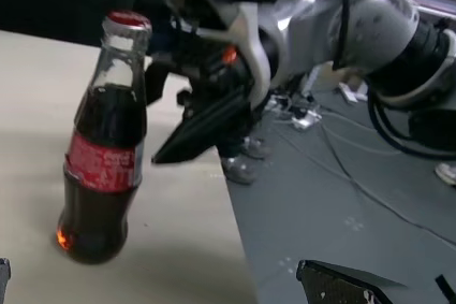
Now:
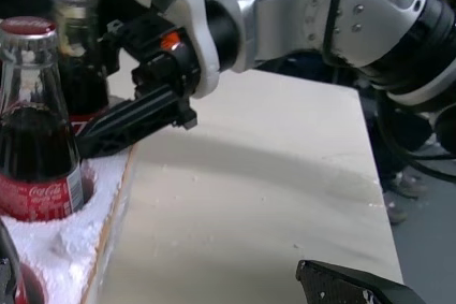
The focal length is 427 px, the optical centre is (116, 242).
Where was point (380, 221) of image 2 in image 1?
[220, 193]
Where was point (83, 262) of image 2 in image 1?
out of view
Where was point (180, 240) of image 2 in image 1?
[28, 235]
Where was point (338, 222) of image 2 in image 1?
[182, 197]
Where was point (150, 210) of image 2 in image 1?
out of view
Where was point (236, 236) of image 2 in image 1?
hidden
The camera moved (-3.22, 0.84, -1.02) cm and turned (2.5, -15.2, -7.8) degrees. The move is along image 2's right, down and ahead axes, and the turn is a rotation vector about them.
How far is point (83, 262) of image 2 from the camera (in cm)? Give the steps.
Same point in image 1: out of view, so can't triangulate
Depth by eye ≈ 20.2 cm
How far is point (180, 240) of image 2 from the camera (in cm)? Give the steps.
Same point in image 1: (28, 235)
Lens distortion: small
Corrected for the turn = (28, 235) rotated by (-2.5, 15.2, 7.8) degrees = (143, 250)
Disparity in x = 143 - 180 = -37 px
Pixels from centre = 143 - 116 = 27 px
Depth = (focal length * move right - pixels from centre * move ahead) / disparity = (427 * (-3.22) - 27 * (-1.02)) / (-37) = (-1374.94 - (-27.54)) / (-37) = -1347.4 / (-37) = 36.4 cm
